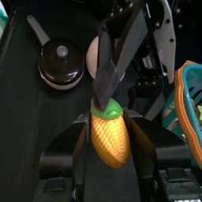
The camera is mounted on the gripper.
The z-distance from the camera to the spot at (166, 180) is 3 in.
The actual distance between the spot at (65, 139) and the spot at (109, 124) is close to 2 in.
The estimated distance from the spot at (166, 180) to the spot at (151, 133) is 1 in.
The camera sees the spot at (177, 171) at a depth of 3 in.
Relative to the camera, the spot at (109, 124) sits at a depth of 5 in.
